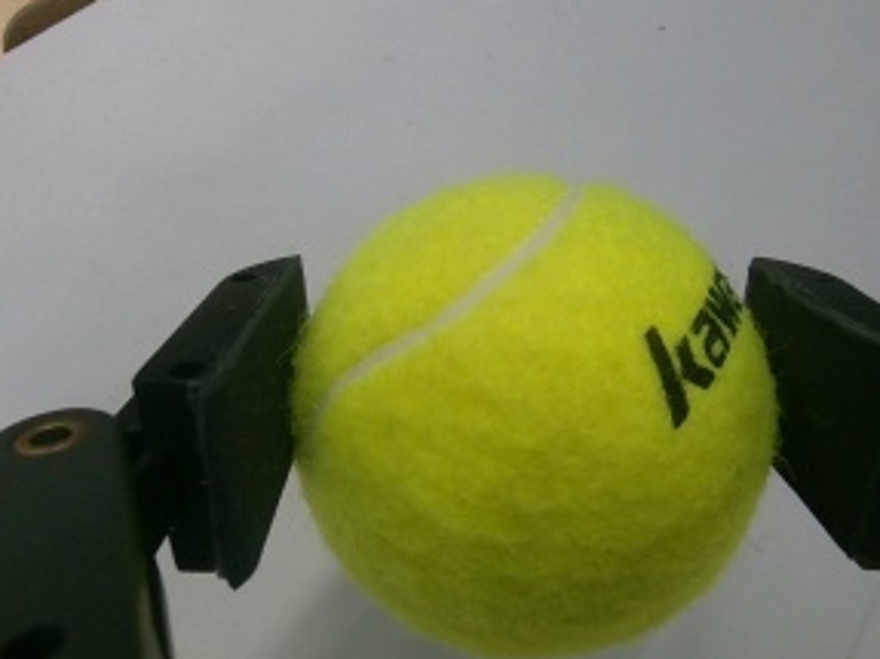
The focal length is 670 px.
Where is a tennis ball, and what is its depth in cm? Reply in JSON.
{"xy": [531, 393], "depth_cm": 7.8}
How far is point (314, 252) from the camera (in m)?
0.19
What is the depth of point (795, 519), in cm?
17.6
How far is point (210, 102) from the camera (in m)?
0.21
